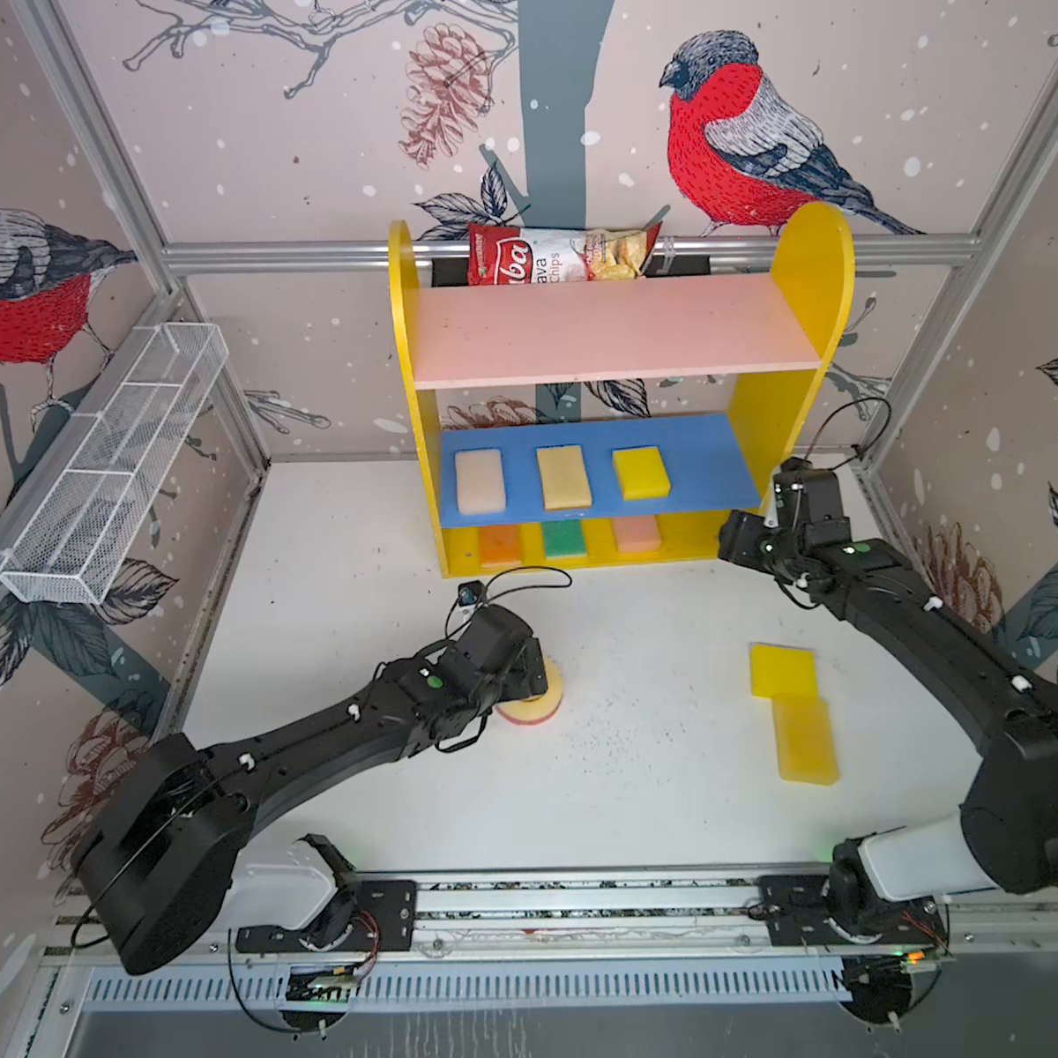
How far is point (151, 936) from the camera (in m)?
0.404
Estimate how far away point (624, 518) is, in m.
1.096
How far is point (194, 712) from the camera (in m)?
0.921
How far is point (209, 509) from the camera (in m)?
1.165
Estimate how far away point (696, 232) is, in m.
0.954
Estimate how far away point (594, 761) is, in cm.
86.8
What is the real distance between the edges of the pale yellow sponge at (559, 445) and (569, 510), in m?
0.115
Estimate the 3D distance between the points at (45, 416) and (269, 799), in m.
0.586
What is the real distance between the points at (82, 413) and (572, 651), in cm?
72.0
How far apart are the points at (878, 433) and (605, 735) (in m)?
0.807
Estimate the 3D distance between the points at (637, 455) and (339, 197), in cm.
57.3
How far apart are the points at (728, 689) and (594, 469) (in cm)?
38.4
